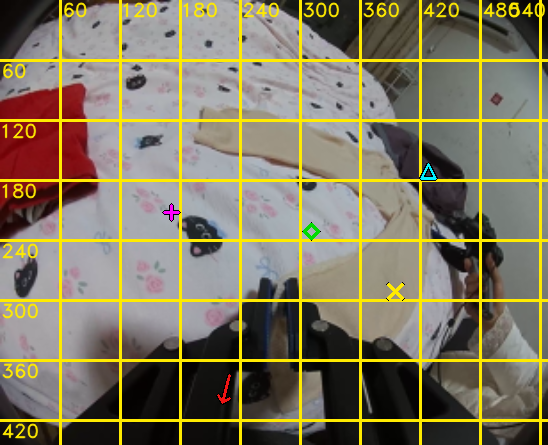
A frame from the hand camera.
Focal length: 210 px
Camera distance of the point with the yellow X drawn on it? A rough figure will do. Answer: Its depth is about 18 cm.
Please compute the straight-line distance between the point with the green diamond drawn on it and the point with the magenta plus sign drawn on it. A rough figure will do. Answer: About 12 cm, straight-line.
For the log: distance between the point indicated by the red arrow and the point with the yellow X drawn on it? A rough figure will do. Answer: That's roughly 20 cm.
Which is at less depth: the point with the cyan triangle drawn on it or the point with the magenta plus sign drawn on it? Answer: That would be the point with the magenta plus sign drawn on it.
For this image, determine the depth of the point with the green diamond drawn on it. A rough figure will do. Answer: Depth: 18 cm.
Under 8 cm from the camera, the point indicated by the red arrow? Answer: yes
